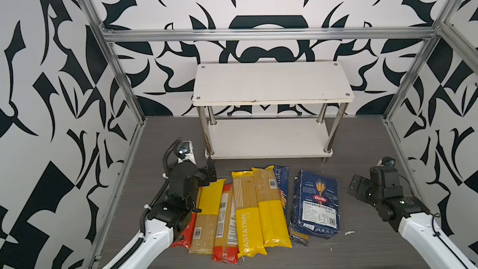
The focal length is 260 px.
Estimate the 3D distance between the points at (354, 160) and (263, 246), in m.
0.533
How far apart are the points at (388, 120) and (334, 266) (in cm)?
78.0
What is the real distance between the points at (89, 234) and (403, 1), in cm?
132.5
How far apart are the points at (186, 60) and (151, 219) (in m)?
0.698
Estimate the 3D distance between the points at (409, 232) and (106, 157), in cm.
101.7
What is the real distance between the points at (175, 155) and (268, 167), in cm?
43.1
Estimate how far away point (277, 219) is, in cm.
85.8
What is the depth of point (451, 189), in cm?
89.1
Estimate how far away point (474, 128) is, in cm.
80.1
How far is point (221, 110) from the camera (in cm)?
124.7
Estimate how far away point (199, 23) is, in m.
0.938
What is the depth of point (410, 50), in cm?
101.6
